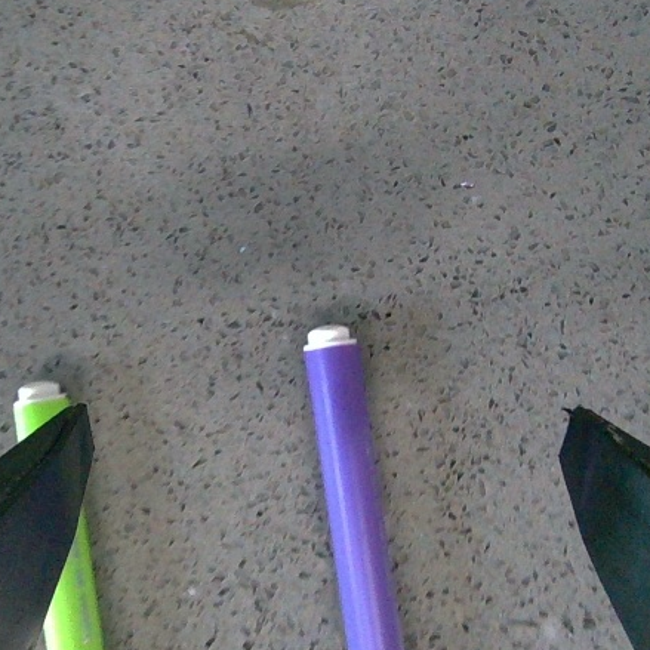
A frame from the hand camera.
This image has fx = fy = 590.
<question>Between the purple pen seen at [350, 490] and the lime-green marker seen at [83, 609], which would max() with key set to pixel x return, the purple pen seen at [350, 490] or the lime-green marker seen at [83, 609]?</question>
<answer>the purple pen</answer>
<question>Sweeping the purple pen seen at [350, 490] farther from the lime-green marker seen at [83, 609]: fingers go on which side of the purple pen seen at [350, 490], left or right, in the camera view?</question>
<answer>left</answer>
